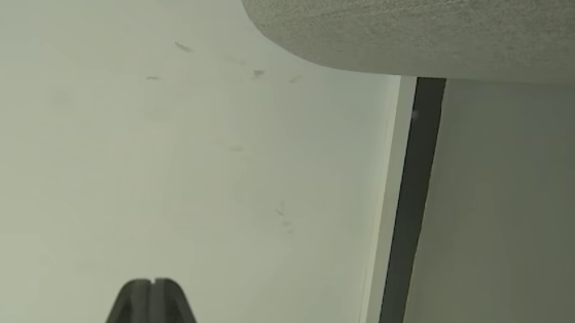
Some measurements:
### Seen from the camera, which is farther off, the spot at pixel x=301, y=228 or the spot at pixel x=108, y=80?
spot at pixel x=301, y=228

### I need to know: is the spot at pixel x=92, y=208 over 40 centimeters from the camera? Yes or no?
yes

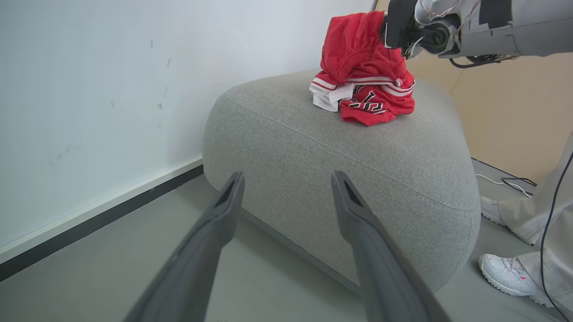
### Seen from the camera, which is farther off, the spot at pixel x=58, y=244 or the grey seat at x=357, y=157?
spot at pixel x=58, y=244

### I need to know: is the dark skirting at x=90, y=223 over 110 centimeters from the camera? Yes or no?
no

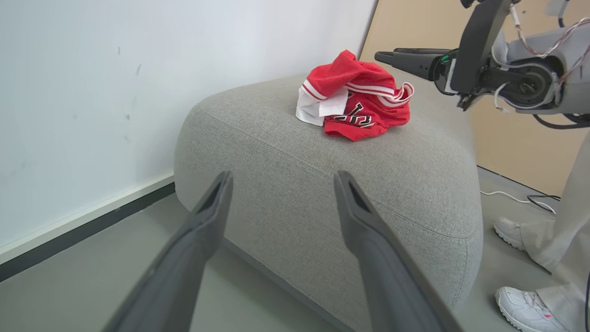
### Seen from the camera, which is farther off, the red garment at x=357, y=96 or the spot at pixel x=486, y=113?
spot at pixel x=486, y=113

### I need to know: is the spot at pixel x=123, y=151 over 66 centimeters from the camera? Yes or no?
no

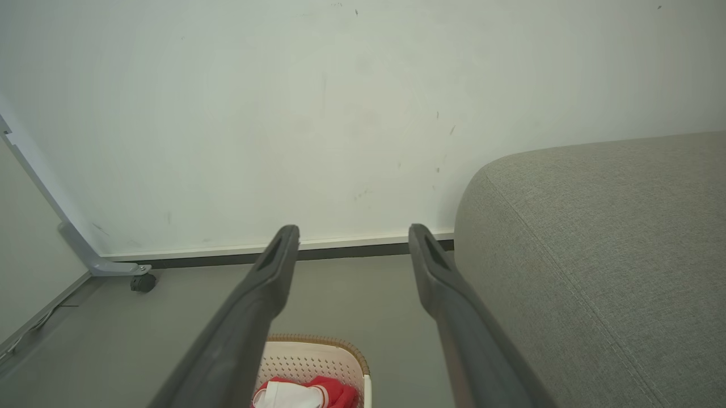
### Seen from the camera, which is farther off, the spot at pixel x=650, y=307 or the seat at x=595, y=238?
seat at x=595, y=238

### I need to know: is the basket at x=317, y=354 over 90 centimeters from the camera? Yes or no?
no

